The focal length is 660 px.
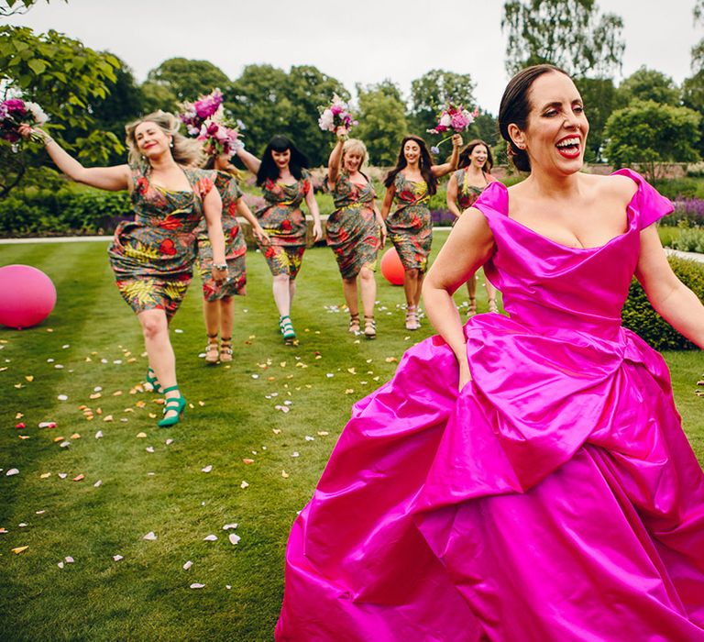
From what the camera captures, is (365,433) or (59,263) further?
(59,263)

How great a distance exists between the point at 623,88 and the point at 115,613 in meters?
68.3

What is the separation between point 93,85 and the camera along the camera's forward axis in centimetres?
634

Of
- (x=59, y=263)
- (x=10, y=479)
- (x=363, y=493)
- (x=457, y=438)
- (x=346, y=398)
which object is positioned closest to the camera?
(x=457, y=438)

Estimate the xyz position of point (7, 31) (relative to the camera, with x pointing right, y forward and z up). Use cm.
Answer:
(-285, 549, 240)

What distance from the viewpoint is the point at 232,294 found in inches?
290

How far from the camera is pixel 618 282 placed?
2.20m

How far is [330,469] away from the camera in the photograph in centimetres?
254

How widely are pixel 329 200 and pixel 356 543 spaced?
82.3 ft

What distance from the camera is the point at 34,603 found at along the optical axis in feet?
10.1

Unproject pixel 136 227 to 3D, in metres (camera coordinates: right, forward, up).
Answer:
(-1.77, 5.41, 0.76)

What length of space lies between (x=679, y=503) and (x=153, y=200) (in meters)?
4.44

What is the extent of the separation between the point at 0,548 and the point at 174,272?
2.53 metres

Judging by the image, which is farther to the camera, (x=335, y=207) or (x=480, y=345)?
(x=335, y=207)

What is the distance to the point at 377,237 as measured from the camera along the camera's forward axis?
8250 mm

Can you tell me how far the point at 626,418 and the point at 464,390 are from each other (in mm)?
494

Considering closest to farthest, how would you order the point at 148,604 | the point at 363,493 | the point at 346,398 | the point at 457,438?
1. the point at 457,438
2. the point at 363,493
3. the point at 148,604
4. the point at 346,398

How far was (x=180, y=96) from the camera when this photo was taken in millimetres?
57625

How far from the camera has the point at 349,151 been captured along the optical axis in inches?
320

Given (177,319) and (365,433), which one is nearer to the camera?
(365,433)

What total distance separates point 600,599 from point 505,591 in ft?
0.87

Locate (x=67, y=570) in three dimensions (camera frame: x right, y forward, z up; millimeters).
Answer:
(-1435, 3338, -1259)

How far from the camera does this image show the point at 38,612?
3.00 m
